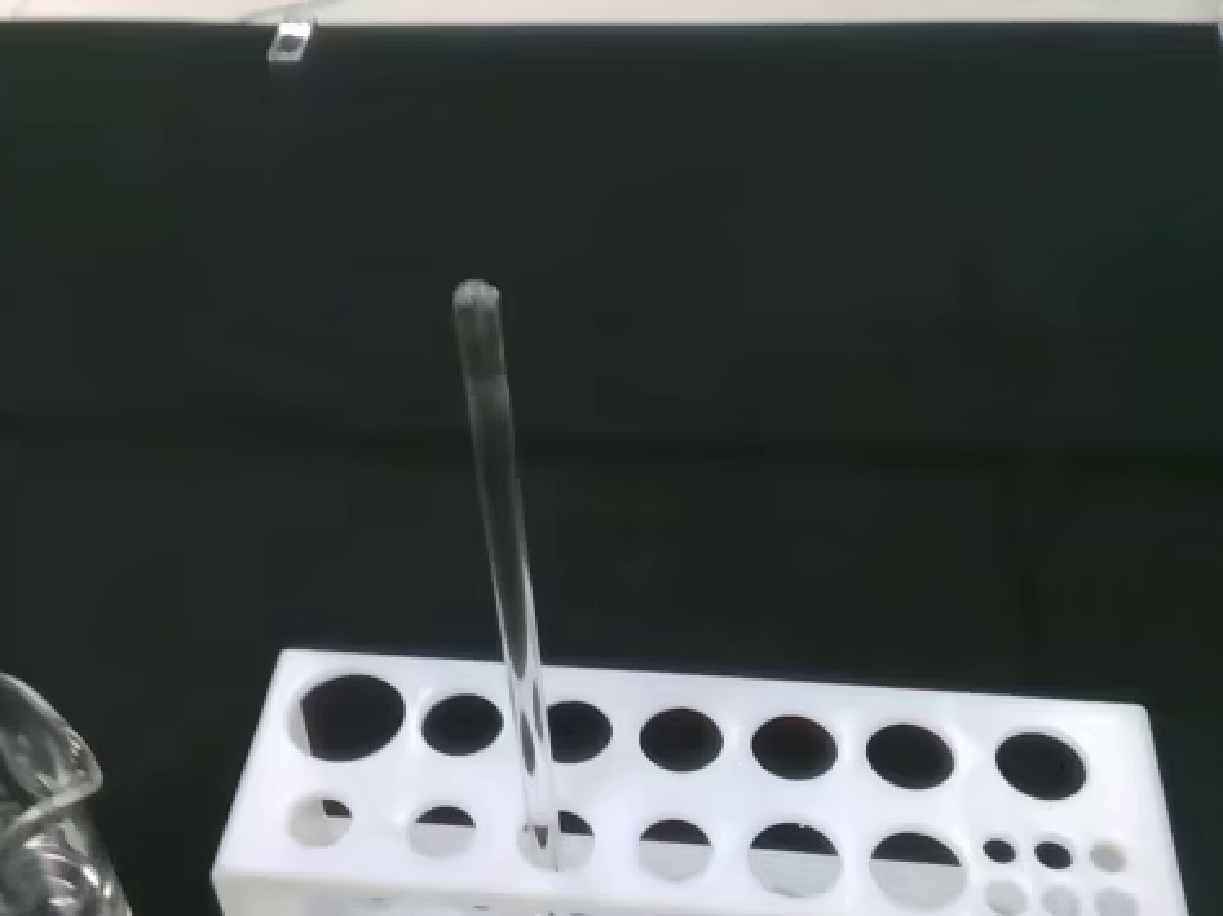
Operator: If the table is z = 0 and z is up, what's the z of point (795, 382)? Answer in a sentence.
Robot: It's 0.0 cm up.
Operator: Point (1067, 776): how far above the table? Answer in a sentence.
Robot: Its height is 8.3 cm.
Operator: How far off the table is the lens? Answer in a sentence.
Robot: The camera is at 41.8 cm.
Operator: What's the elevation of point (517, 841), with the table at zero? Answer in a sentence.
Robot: Its height is 8.8 cm.
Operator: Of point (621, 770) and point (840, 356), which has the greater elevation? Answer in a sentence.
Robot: Point (621, 770) is higher.
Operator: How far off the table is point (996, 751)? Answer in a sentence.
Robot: Its height is 8.5 cm.
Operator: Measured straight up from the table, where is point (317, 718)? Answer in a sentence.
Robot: It's 7.7 cm up.
